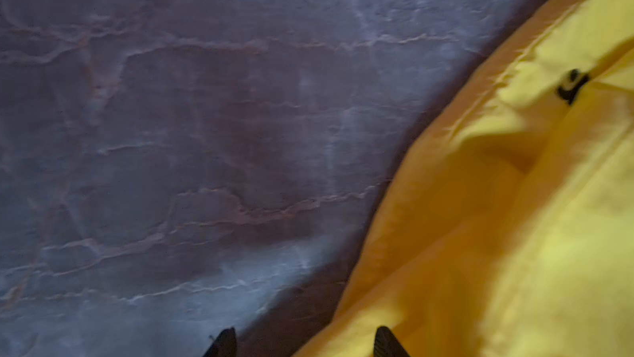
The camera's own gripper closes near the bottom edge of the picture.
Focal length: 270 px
**Question:** In which direction and by how much should the end effector translate sideways to align with the small dark sewn label located at (569, 89)? No need to be exact.
**Answer:** right: 14 cm

**Question:** How far does the camera sit from the small dark sewn label located at (569, 89)? No need to be exact.
**Answer:** approx. 14 cm

**Question:** I'd like to know the vertical offset, gripper frame, from my fingers' line to the small dark sewn label located at (569, 89). No need to be exact.
**Answer:** up: 7 cm

